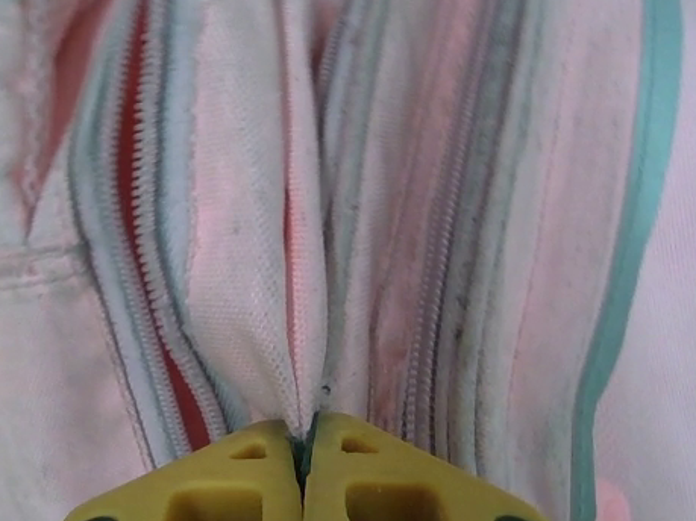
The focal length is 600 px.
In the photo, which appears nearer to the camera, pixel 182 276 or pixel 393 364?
pixel 182 276

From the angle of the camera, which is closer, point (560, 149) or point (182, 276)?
point (182, 276)

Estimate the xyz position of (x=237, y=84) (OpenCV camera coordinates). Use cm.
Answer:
(-1.8, -2.9, 9.4)

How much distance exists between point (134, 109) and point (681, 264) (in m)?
0.150

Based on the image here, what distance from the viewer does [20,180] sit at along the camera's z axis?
0.373 ft

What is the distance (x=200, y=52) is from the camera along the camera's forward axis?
95 millimetres

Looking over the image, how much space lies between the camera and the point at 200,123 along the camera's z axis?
0.305 ft

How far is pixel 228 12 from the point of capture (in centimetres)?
9.6

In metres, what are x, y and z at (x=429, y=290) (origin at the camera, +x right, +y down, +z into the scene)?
(0.017, 0.006, 0.126)

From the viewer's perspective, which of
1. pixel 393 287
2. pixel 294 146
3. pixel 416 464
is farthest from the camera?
pixel 393 287

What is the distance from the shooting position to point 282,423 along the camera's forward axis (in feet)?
0.291

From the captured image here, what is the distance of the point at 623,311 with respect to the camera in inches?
6.33

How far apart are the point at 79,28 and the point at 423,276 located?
0.089 m

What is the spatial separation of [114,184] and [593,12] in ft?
0.449

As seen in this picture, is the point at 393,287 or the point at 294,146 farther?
the point at 393,287

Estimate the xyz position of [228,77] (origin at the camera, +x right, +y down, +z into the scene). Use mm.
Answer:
(-19, -30, 94)

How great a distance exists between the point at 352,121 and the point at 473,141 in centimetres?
3.7

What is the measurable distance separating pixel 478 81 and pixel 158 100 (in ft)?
0.279

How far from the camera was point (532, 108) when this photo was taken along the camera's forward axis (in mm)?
150

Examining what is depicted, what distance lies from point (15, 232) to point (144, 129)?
1.62 inches

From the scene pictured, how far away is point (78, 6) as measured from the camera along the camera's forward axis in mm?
119

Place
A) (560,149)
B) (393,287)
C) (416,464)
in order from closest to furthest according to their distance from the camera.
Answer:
(416,464)
(393,287)
(560,149)

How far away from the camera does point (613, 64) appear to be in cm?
16.5
